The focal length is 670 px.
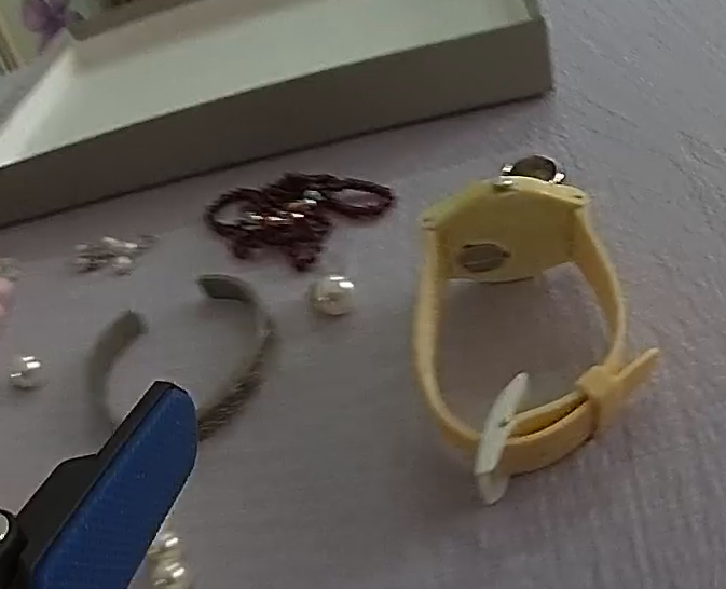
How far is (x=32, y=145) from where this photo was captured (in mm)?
388

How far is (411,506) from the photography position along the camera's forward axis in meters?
0.16

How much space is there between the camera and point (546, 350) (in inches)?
7.06

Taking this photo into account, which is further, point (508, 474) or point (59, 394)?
point (59, 394)

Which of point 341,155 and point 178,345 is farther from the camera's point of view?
point 341,155

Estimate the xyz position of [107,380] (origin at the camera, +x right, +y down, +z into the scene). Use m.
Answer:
(-0.091, 0.032, 0.224)

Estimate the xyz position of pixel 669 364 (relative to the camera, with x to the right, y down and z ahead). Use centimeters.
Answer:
(8.0, 2.0, 16.3)

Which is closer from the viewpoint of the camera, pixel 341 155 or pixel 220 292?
pixel 220 292

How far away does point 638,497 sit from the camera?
0.14 metres

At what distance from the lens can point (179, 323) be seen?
0.23 metres

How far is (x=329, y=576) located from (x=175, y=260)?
0.487 feet

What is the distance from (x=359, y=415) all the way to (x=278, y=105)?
0.469ft

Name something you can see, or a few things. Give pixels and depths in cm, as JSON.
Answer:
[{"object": "yellow watch", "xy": [519, 331], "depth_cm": 18.7}]

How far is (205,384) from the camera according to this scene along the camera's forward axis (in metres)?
0.21

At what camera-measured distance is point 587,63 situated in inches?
10.77

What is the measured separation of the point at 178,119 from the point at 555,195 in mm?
174

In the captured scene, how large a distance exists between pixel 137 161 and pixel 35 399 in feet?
0.39

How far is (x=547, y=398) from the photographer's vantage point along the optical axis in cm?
16.9
